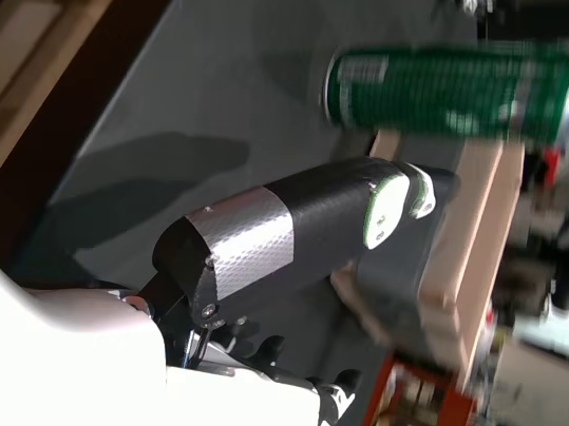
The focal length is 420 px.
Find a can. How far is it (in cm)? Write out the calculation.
Pixel: (457, 78)
Opposite edges: (452, 136), (461, 46)
Apparent span = √((461 - 452)² + (136 - 46)²) = 90 px
Actual span ≈ 4.6 cm
Distance from the camera = focal length · actual span / apparent span = 420 · 4.6 / 90 = 21.5 cm
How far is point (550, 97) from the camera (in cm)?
19.0
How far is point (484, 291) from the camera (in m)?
0.43
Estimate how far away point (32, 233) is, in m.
0.12
